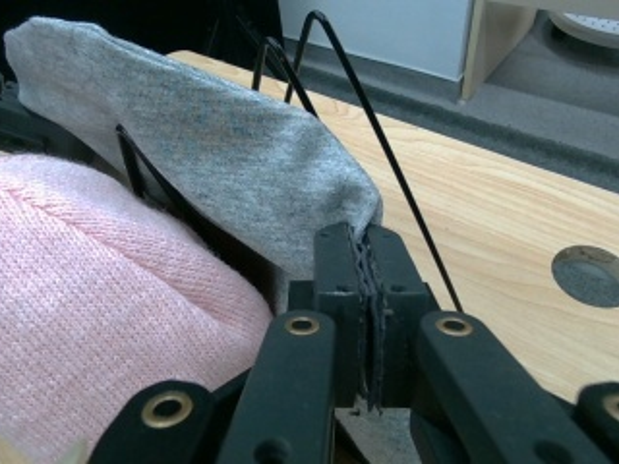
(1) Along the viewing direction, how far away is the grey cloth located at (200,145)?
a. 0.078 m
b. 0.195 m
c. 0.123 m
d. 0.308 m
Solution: c. 0.123 m
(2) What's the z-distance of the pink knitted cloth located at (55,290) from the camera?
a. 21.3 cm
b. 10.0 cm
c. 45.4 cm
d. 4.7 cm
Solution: b. 10.0 cm
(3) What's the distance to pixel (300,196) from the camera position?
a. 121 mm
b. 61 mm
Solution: a. 121 mm
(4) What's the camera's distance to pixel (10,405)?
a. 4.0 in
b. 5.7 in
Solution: a. 4.0 in
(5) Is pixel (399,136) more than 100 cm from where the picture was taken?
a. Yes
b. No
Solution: b. No
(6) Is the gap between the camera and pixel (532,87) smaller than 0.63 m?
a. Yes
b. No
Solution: b. No
